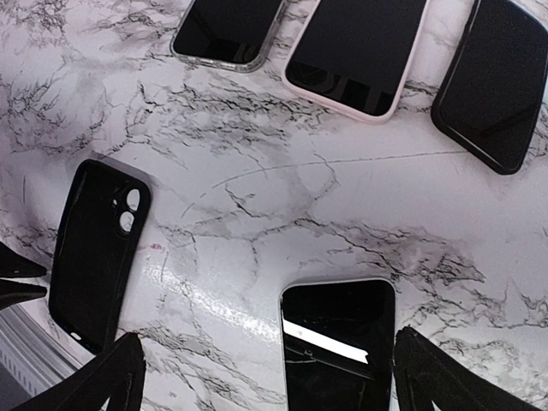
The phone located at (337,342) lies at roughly 164 mm from the camera.
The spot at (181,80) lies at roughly 199 mm from the camera.
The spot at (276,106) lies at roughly 185 mm from the camera.
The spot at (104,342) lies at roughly 199 mm from the camera.
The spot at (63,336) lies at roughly 213 mm from the camera.
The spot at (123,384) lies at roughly 78 mm from the camera.
